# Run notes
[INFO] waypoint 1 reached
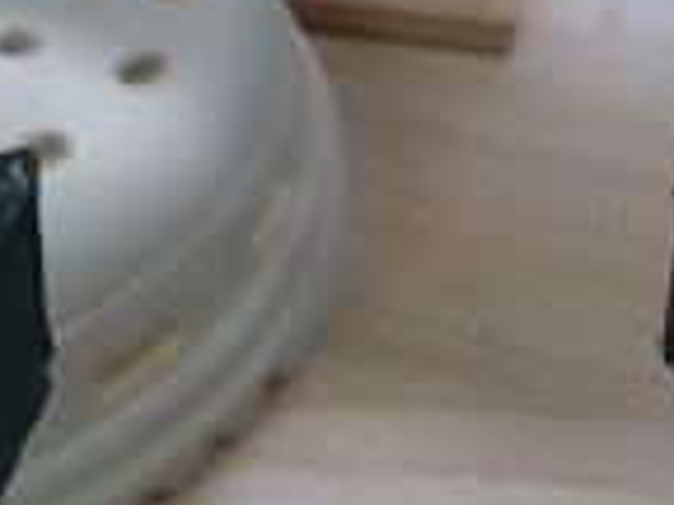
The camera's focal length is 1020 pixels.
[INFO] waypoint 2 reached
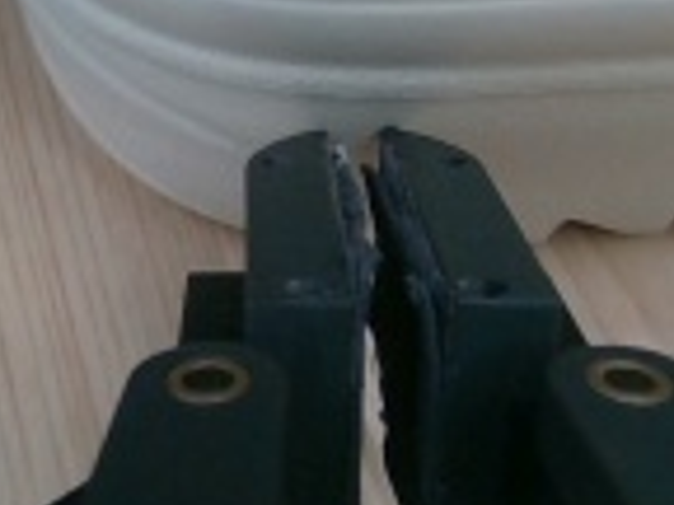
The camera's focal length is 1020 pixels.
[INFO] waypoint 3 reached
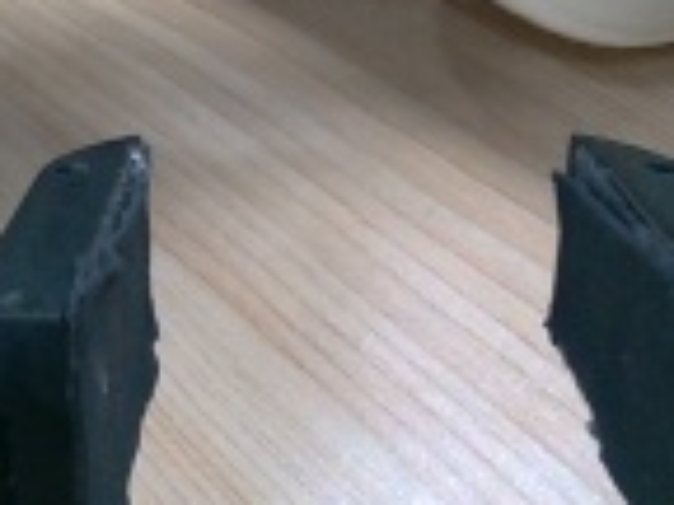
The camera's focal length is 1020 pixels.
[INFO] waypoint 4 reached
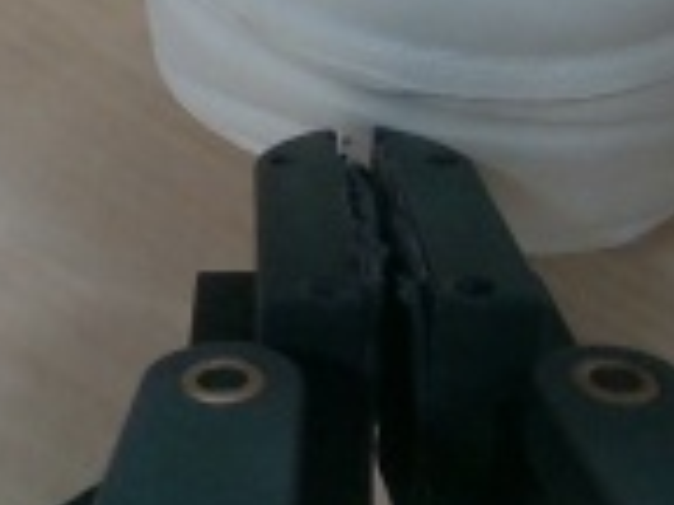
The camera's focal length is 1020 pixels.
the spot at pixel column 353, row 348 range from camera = 78 millimeters
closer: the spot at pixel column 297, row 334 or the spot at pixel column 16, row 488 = the spot at pixel column 297, row 334
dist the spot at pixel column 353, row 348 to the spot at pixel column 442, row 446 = 10 millimeters
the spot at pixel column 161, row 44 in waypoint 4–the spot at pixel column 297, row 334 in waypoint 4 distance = 73 millimeters
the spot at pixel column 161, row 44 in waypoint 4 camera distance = 138 millimeters
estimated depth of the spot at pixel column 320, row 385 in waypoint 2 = 76 millimeters
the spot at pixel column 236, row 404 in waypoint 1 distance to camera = 188 millimeters
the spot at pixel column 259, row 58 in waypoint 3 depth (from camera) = 276 millimeters
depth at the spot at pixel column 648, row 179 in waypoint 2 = 117 millimeters
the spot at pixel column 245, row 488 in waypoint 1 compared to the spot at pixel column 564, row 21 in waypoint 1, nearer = the spot at pixel column 245, row 488 in waypoint 1
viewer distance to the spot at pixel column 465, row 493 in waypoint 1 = 190 millimeters
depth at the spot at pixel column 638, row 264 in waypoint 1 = 220 millimeters
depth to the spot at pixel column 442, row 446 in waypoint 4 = 79 millimeters
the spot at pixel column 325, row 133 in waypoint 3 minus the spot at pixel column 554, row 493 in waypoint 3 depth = 62 millimeters
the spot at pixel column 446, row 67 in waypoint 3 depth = 267 millimeters
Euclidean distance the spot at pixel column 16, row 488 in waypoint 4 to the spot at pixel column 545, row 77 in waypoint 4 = 84 millimeters
